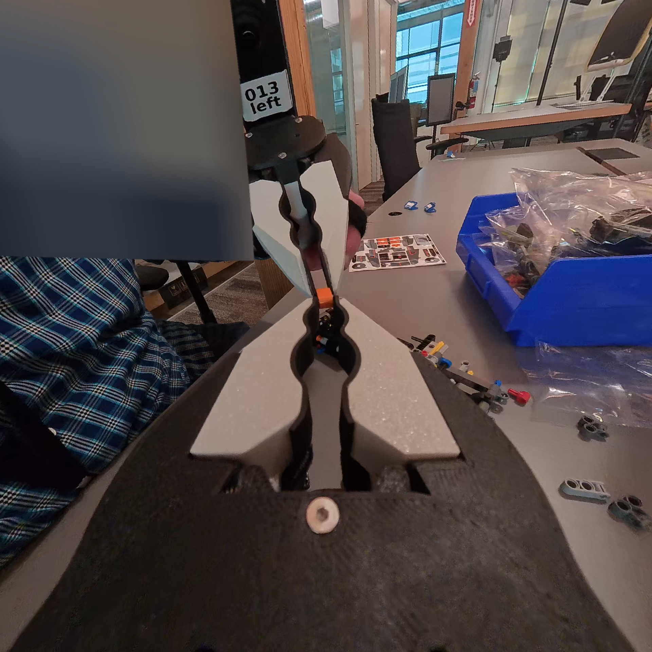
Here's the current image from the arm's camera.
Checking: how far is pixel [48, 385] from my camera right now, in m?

0.202 meters.

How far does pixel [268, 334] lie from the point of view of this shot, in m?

0.103 meters.

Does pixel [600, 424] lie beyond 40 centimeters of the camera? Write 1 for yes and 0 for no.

0

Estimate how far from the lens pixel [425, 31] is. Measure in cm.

499.1 centimeters.

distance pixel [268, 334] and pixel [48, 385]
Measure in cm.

21.3 centimeters.

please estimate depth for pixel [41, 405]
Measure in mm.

200 millimeters.

